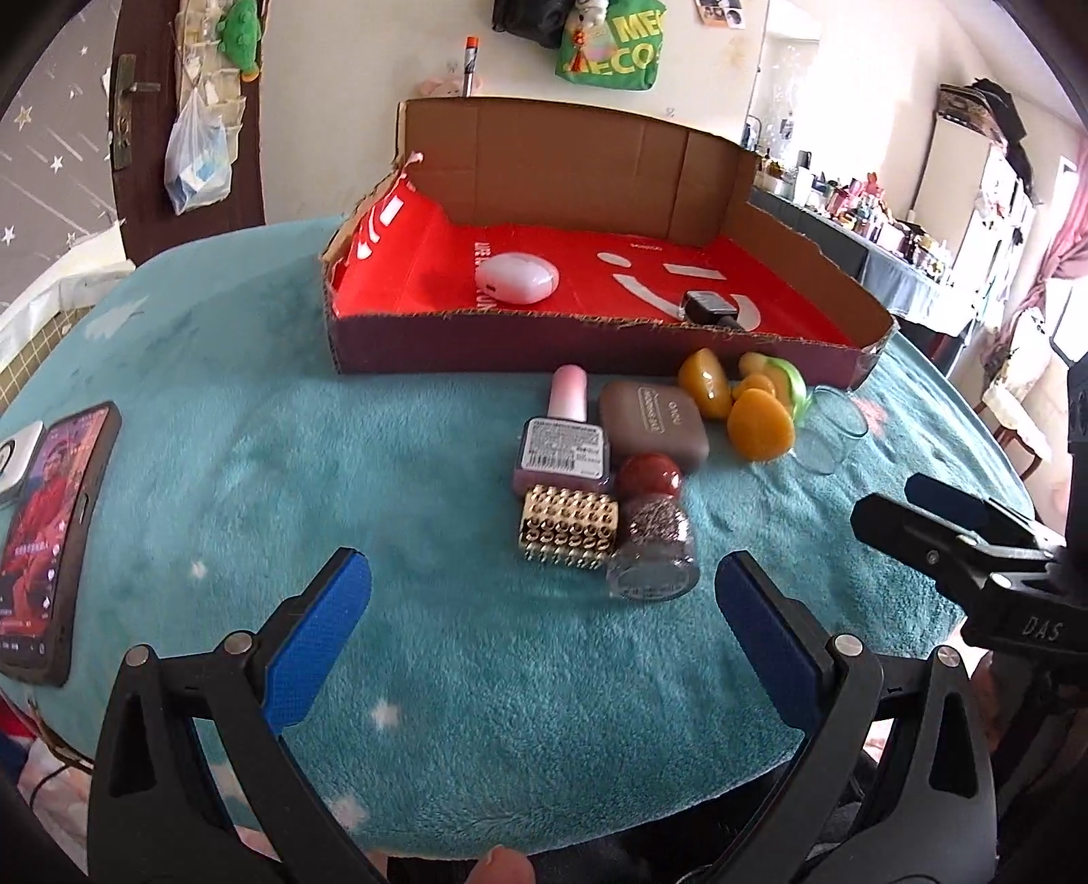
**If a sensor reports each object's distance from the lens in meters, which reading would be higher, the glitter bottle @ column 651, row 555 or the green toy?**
the green toy

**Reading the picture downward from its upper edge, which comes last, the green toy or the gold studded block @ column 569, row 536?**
the gold studded block

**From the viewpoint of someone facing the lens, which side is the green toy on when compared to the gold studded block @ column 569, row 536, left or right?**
left

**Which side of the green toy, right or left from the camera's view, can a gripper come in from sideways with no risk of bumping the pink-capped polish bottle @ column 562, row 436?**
right

